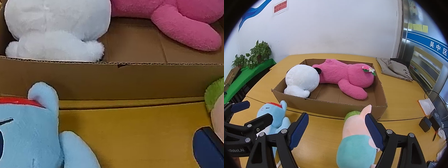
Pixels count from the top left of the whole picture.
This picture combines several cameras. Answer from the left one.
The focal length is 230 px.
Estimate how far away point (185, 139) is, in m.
0.286
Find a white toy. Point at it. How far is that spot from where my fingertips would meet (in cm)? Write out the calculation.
Where the fingertips would meet: at (98, 120), depth: about 13.1 cm
White toy: at (57, 12), depth: about 28.6 cm
Forward = object depth - fingertip depth = 28.6 - 13.1 = 15.5 cm
Right of the fingertips: about -5.3 cm
Down from the fingertips: about -9.6 cm
Distance = sqrt(forward^2 + right^2 + down^2) = sqrt(15.5^2 + (-5.3)^2 + (-9.6)^2) = 19.0 cm
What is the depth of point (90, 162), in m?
0.213
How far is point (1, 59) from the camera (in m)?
0.248
